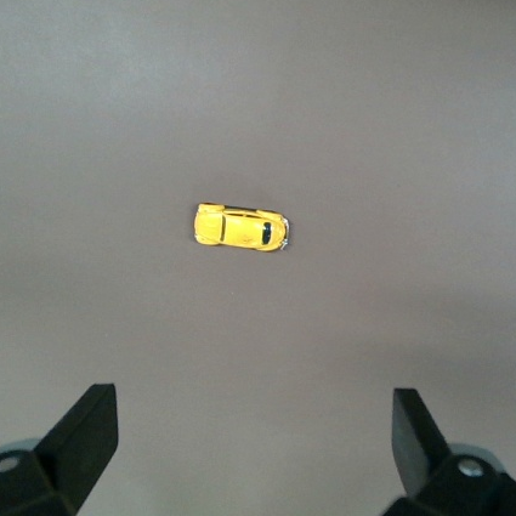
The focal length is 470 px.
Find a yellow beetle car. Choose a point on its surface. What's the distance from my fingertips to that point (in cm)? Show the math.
Where the fingertips would meet: pixel (258, 397), depth ~ 16.4 cm
Yellow beetle car: pixel (220, 225), depth ~ 53.1 cm
Ahead = object depth - fingertip depth = 53.1 - 16.4 = 36.7 cm
Right of the fingertips ~ -6.7 cm
Down from the fingertips ~ -6.1 cm
Distance = sqrt(ahead**2 + right**2 + down**2) = sqrt(36.7**2 + (-6.7)**2 + (-6.1)**2) = 37.8 cm
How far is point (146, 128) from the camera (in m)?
0.551
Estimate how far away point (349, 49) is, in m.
0.528
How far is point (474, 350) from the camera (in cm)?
57.5
